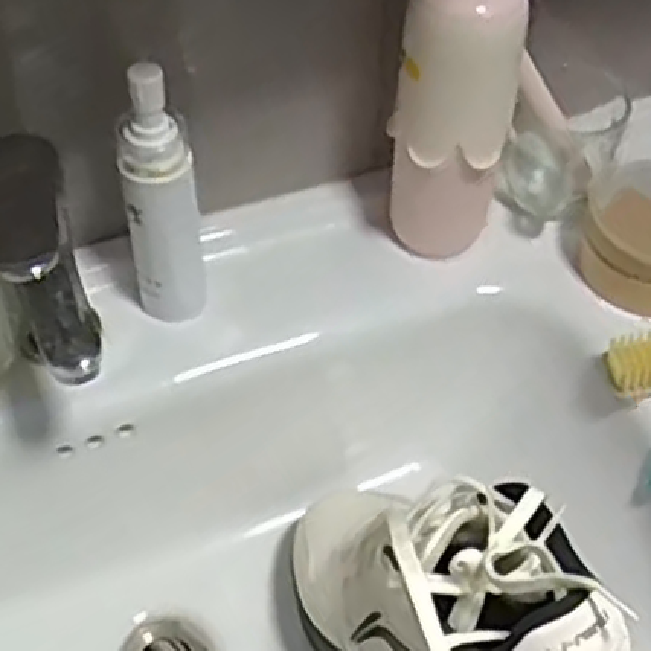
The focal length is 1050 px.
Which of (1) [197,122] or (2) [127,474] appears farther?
(1) [197,122]

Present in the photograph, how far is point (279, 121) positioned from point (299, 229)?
0.297 meters

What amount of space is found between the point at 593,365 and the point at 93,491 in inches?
12.86

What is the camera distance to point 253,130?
1008 mm

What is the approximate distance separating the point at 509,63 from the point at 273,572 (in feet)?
1.170

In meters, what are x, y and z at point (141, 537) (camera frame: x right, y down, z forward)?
(-0.118, 0.135, 0.669)

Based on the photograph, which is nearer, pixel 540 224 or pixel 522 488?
pixel 522 488

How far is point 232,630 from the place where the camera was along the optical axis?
677 mm

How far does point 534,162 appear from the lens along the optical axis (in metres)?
0.781

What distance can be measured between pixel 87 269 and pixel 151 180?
0.116 m

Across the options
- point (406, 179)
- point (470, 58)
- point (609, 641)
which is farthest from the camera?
point (406, 179)

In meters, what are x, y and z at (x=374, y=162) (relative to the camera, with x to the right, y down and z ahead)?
(0.035, -0.115, 0.744)

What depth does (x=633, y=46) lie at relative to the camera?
100.6 cm

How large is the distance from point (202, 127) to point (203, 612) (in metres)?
0.514

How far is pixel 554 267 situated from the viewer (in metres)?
0.732

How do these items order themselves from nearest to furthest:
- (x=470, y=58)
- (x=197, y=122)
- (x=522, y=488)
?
(x=522, y=488)
(x=470, y=58)
(x=197, y=122)

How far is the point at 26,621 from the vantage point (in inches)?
25.19

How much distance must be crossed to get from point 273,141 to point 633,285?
42.4 centimetres

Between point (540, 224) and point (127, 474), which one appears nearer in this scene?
point (127, 474)

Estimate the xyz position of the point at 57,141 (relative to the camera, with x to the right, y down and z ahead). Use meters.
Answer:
(-0.176, -0.121, 0.701)

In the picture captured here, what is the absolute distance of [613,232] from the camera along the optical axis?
69.5cm

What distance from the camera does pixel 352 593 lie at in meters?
0.586

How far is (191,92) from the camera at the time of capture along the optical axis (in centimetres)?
102.0
